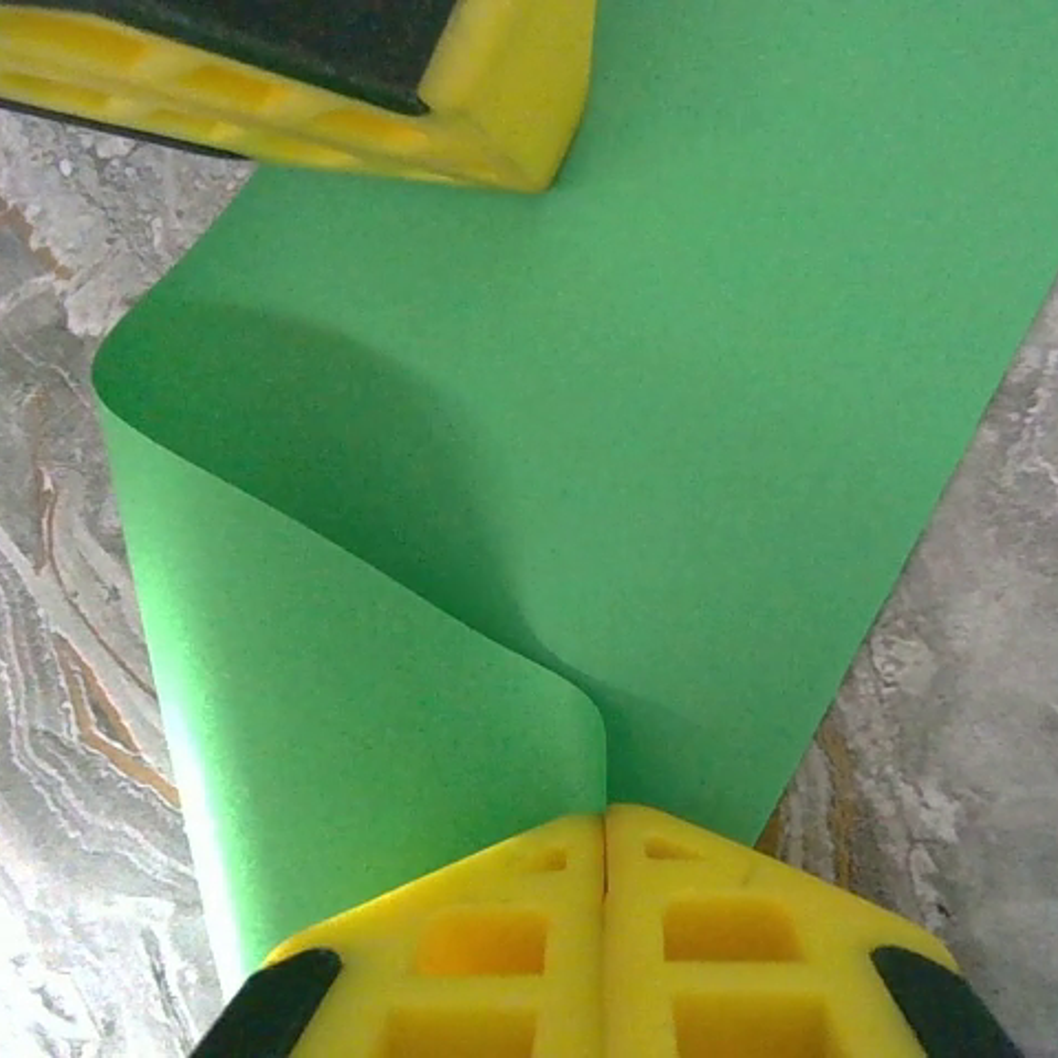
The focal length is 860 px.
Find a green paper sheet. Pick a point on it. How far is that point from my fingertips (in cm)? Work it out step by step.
Where the fingertips would meet: pixel (605, 856), depth ≈ 9.3 cm
Green paper sheet: pixel (508, 486), depth ≈ 10.3 cm
Ahead = object depth - fingertip depth = 10.3 - 9.3 = 1.0 cm
Right of the fingertips ≈ -1.2 cm
Down from the fingertips ≈ -4.1 cm
Straight-line distance = √(ahead² + right² + down²) = √(1.0² + (-1.2)² + (-4.1)²) = 4.4 cm
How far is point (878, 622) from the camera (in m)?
0.09
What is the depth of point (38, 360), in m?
0.13
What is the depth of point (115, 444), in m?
0.11
